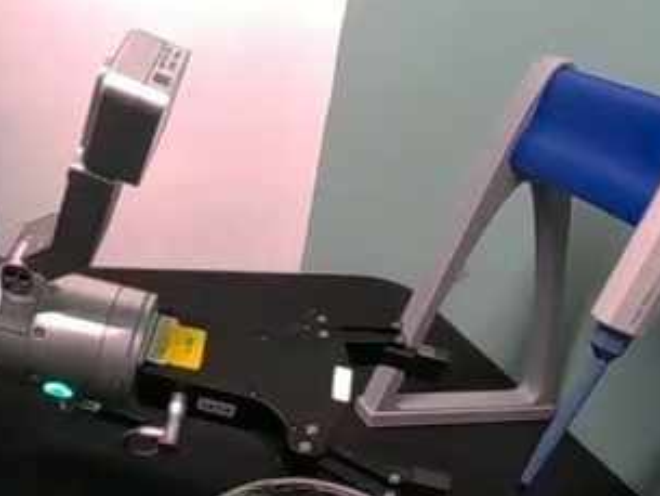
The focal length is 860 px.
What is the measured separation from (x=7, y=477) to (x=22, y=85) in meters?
0.648

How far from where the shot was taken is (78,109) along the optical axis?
1.036 m

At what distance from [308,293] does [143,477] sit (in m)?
0.355

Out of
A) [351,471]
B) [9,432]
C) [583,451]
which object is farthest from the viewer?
[583,451]

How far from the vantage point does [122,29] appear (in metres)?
1.015

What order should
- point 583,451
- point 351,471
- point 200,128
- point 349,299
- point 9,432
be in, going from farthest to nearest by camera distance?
point 200,128 > point 349,299 > point 583,451 > point 9,432 > point 351,471

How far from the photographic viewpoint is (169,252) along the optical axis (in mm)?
1145

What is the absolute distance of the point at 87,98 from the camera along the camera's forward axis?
40.73 inches

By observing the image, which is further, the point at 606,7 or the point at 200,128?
the point at 200,128

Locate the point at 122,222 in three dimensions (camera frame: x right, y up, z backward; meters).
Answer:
(-0.274, 0.034, -1.108)

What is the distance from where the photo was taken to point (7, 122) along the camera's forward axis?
3.338 ft

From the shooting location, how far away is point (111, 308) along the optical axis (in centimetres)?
37.9

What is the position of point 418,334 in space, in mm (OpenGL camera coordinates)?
(61, -62, -605)

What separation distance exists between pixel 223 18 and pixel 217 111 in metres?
0.114

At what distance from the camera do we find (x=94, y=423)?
1.808 ft

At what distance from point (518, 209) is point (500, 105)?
96mm

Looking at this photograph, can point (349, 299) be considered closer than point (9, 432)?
No

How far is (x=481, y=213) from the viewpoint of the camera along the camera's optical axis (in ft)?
1.921

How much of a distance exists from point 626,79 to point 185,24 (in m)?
0.572

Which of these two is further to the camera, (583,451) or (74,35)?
(74,35)

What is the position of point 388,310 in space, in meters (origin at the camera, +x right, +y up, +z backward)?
(0.056, -0.062, -0.841)

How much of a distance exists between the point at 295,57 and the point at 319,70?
1.44 inches

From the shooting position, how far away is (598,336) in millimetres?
443
